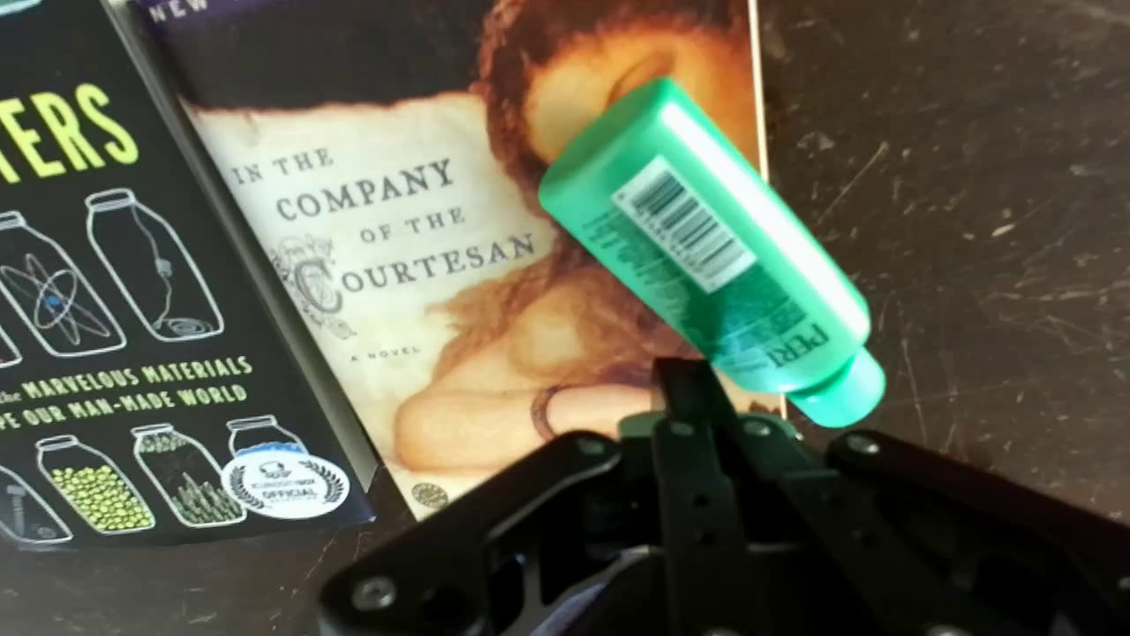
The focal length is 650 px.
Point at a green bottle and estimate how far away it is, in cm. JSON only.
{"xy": [657, 195], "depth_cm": 13.5}
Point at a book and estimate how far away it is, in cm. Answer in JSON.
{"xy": [386, 113], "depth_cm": 15.1}
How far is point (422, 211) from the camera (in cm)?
16.5
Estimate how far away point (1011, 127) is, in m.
0.17
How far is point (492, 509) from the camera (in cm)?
10.2
